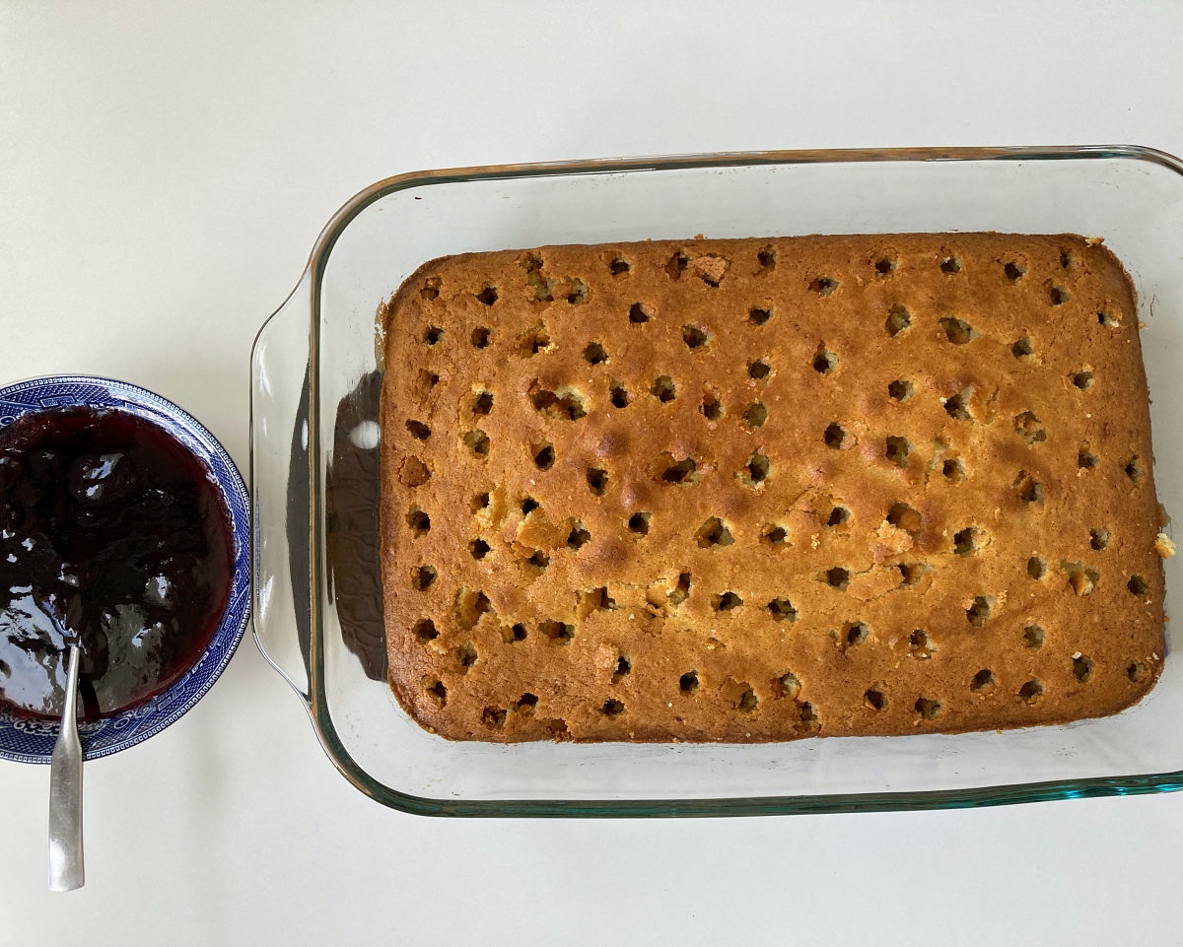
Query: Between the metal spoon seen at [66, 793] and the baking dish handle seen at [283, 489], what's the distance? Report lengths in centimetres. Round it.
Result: 13
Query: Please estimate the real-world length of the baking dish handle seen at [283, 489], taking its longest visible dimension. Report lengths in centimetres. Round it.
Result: 16
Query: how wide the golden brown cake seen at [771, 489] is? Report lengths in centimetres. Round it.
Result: 17
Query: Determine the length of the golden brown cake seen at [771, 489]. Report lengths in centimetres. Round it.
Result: 27
